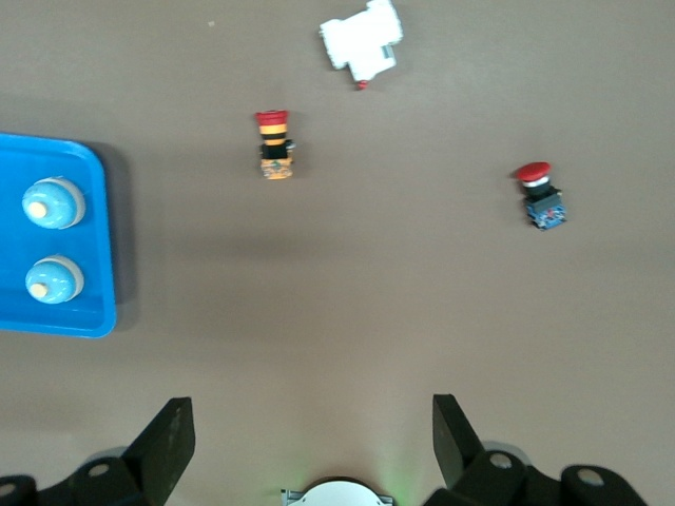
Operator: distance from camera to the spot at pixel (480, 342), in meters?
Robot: 0.583 m
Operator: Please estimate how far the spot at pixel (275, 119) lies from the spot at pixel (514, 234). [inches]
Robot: 13.1 in
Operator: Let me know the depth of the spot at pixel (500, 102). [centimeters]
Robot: 47.5 cm
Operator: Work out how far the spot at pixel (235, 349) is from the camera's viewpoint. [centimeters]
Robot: 59.4 cm
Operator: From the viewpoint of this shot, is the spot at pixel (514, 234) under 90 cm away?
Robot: yes
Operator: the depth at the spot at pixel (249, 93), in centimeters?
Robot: 47.7 cm
